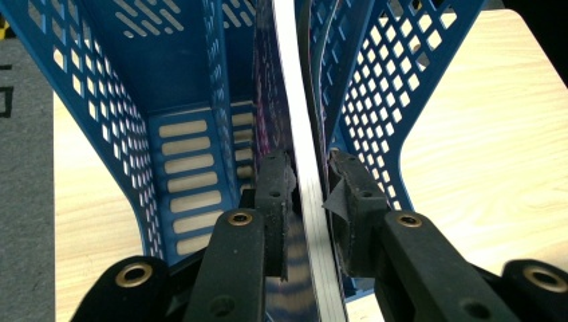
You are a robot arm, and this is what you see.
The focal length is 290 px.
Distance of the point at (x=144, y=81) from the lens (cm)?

30.6 cm

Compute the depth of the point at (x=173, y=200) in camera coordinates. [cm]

33.9 cm

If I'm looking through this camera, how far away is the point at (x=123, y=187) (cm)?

21.5 cm

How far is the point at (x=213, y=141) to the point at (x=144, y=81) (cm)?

10.5 cm

